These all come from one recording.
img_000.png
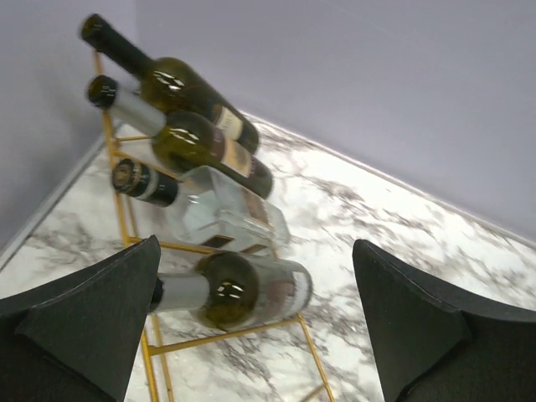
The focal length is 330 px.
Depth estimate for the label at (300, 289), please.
39.4cm.
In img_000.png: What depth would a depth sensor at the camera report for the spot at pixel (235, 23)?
50.7cm.
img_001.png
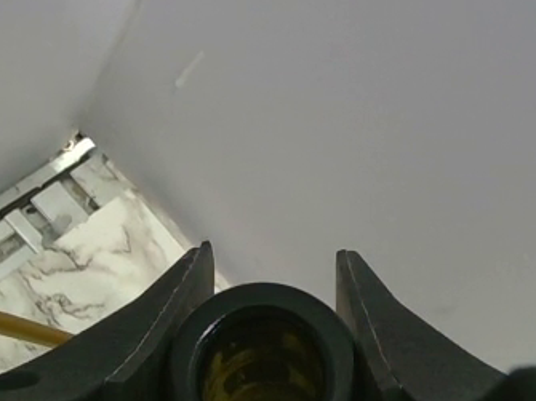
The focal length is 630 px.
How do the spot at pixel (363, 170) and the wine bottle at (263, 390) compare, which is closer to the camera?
The wine bottle at (263, 390).
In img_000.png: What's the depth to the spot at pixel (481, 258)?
62.2cm.
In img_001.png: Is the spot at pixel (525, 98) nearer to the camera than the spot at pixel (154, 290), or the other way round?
The spot at pixel (154, 290).
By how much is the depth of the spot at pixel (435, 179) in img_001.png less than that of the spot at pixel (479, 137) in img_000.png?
28.3cm.
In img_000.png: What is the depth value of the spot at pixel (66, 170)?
49.4cm.
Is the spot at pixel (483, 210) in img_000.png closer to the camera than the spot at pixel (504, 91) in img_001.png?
No.
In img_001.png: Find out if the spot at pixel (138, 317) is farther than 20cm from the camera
No.
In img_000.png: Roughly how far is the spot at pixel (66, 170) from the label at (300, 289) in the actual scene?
39.2cm.
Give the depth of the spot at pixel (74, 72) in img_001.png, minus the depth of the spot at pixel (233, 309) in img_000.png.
4.6cm.
